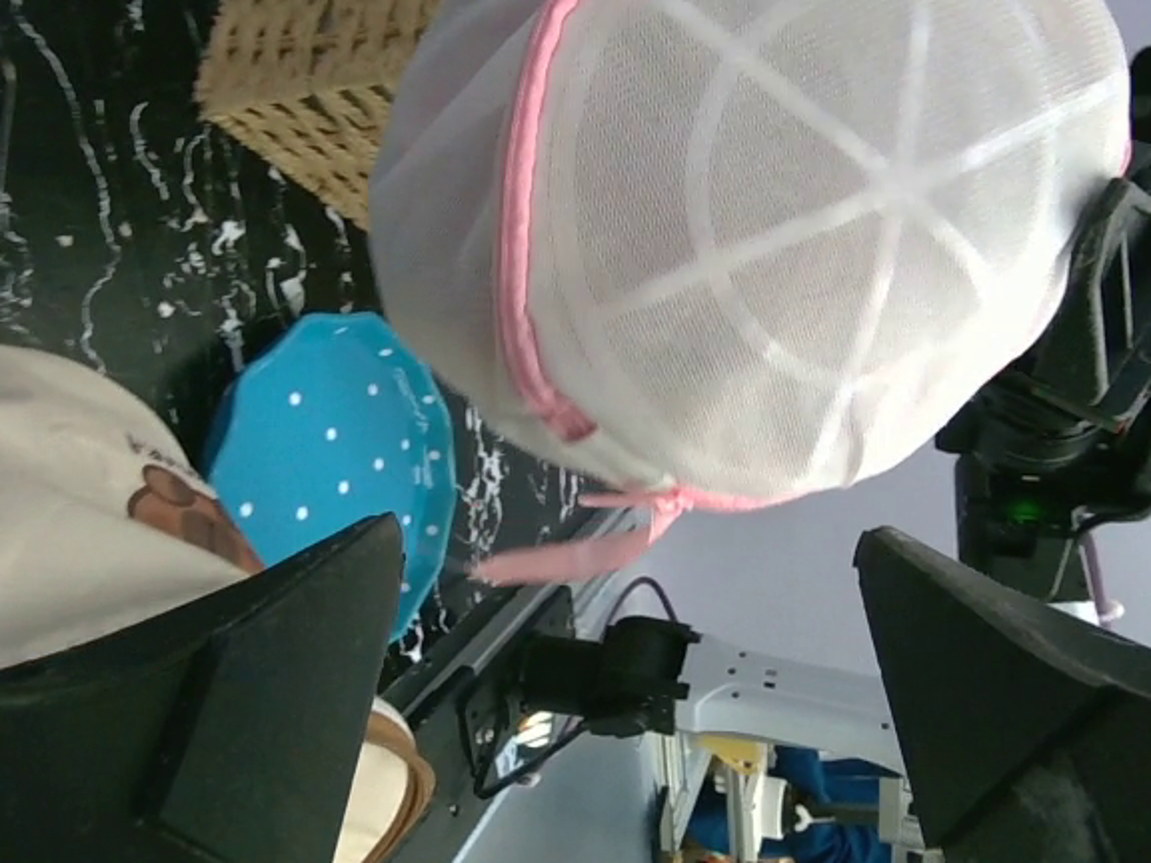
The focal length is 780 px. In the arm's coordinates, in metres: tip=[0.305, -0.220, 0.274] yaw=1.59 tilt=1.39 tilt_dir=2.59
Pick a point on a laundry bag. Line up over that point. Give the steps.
Laundry bag: at (722, 212)
Going straight down, the gripper lands at: (115, 524)
Offset right in the picture: about 0.009 m
Offset up in the picture: about 0.066 m
Picture right, in the arm's axes = (cos(yaw), sin(yaw)) = (cos(1.59), sin(1.59)) = (-0.019, 1.000)
Picture up, in the arm's axes = (-sin(yaw), cos(yaw)) = (-1.000, -0.019)
Move = offset right * picture right + offset up * picture up = 0.009 * (-0.019, 1.000) + 0.066 * (-1.000, -0.019) = (-0.066, 0.008) m
Goal = tip + move = (0.305, -0.220) + (-0.066, 0.008) = (0.239, -0.212) m
Distance to move = sqrt((-0.066)^2 + 0.008^2) = 0.066 m
Lined up to begin with (within 0.02 m)? 0.066 >= 0.02, so no
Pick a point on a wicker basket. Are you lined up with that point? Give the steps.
Wicker basket: at (316, 28)
Going straight down, the gripper lands at: (115, 524)
Offset right in the picture: about 0.121 m
Offset up in the picture: about 0.220 m
Picture right, in the arm's axes = (cos(yaw), sin(yaw)) = (cos(1.59), sin(1.59)) = (-0.019, 1.000)
Picture up, in the arm's axes = (-sin(yaw), cos(yaw)) = (-1.000, -0.019)
Move = offset right * picture right + offset up * picture up = 0.121 * (-0.019, 1.000) + 0.220 * (-1.000, -0.019) = (-0.222, 0.117) m
Goal = tip + move = (0.305, -0.220) + (-0.222, 0.117) = (0.083, -0.103) m
Distance to move = sqrt((-0.222)^2 + 0.117^2) = 0.251 m
Lined up (within 0.02 m)? 0.251 >= 0.02, so no
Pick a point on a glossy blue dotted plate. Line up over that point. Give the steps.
Glossy blue dotted plate: at (334, 428)
Going straight down, the gripper lands at: (115, 524)
Offset right in the picture: about 0.216 m
Offset up in the picture: about 0.051 m
Picture right, in the arm's axes = (cos(yaw), sin(yaw)) = (cos(1.59), sin(1.59)) = (-0.019, 1.000)
Picture up, in the arm's axes = (-sin(yaw), cos(yaw)) = (-1.000, -0.019)
Move = offset right * picture right + offset up * picture up = 0.216 * (-0.019, 1.000) + 0.051 * (-1.000, -0.019) = (-0.055, 0.215) m
Goal = tip + move = (0.305, -0.220) + (-0.055, 0.215) = (0.250, -0.005) m
Distance to move = sqrt((-0.055)^2 + 0.215^2) = 0.222 m
Lined up to begin with (within 0.02 m)? 0.222 >= 0.02, so no
